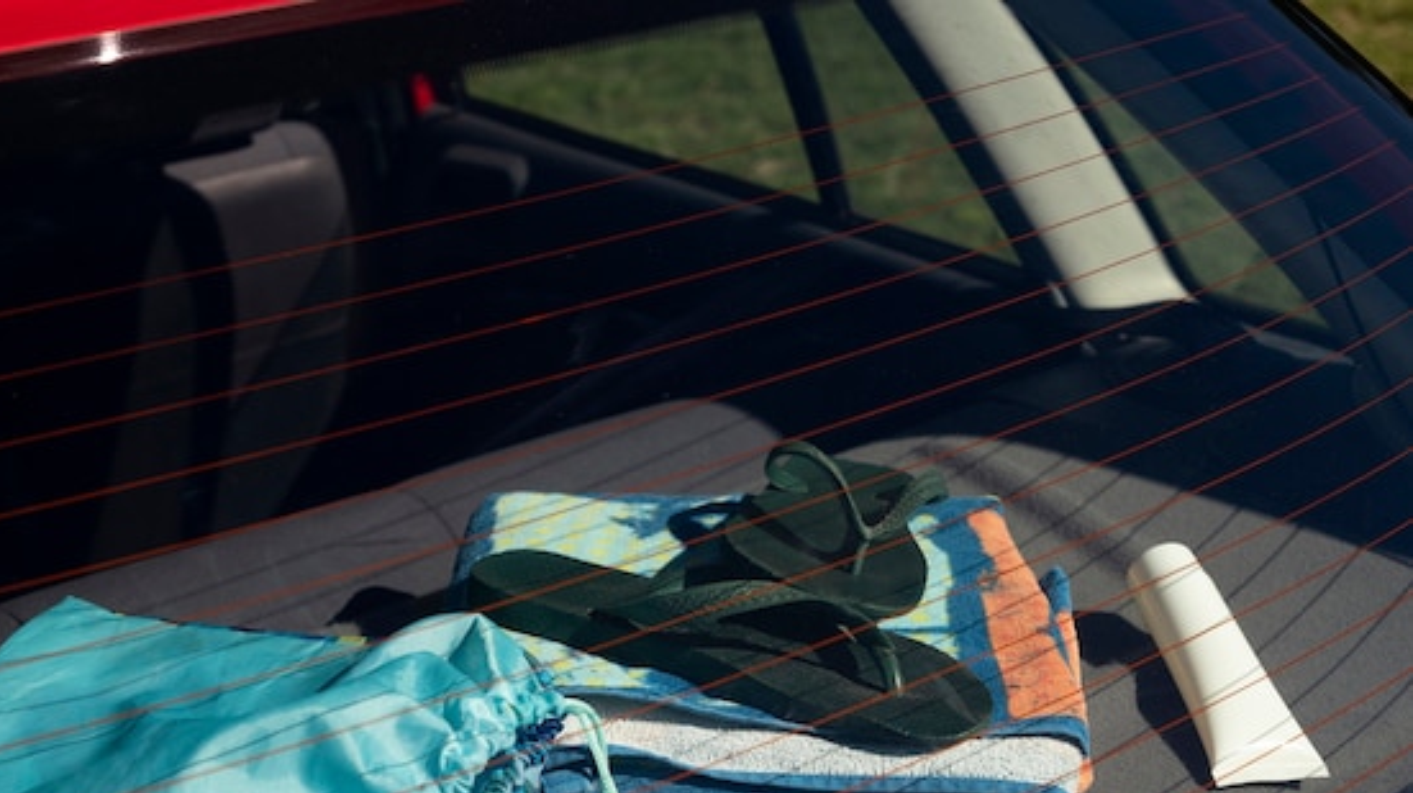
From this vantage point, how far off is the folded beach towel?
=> 4.6 feet
